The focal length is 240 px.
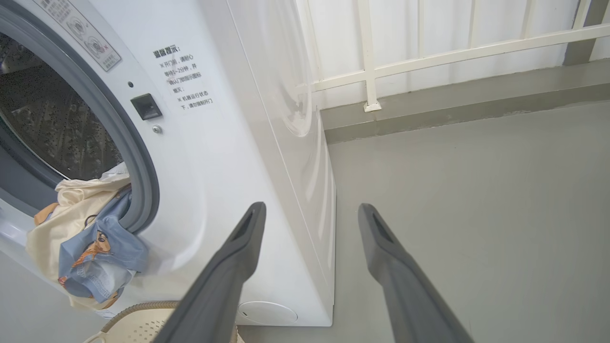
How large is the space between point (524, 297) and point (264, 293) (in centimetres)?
43.9

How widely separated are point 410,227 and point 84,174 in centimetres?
70.1

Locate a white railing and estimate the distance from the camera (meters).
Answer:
[437,60], 0.837 meters

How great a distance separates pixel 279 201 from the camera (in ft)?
0.799

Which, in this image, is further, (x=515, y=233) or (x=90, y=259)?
(x=515, y=233)

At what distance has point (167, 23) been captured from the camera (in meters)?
0.157

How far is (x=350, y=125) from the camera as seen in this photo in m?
0.932

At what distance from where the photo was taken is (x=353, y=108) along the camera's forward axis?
1.020 metres

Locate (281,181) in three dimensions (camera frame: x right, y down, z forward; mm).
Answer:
(-25, 13, 258)

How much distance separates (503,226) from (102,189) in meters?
0.761

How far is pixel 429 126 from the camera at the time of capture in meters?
0.916

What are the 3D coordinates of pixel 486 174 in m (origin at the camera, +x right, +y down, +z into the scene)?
(0.509, 0.014, 0.644)

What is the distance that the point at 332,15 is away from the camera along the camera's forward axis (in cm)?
80.7

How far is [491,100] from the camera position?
83.3cm

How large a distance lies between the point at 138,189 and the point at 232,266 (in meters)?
0.269

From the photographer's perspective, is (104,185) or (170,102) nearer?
(170,102)

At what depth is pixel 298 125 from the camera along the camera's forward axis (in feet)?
1.178

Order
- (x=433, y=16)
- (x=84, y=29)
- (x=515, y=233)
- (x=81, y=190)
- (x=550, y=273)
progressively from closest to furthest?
(x=84, y=29) < (x=81, y=190) < (x=550, y=273) < (x=515, y=233) < (x=433, y=16)
